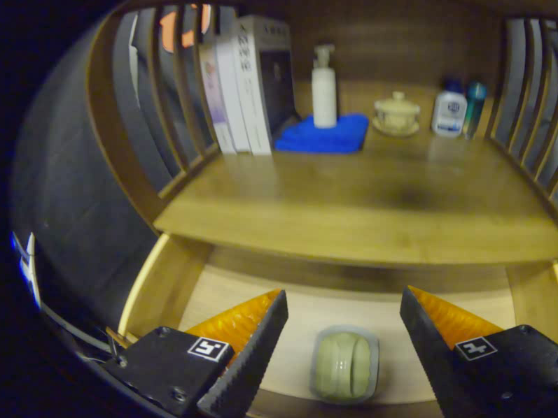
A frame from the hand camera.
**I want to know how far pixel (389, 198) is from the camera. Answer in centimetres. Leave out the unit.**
22.7

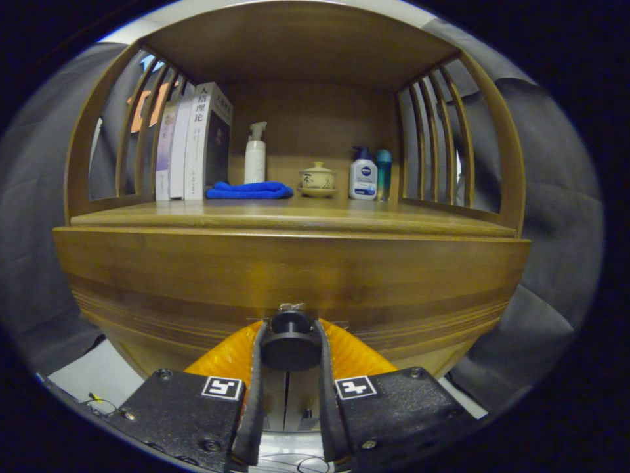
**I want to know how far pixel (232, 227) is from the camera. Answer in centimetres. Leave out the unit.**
14.1

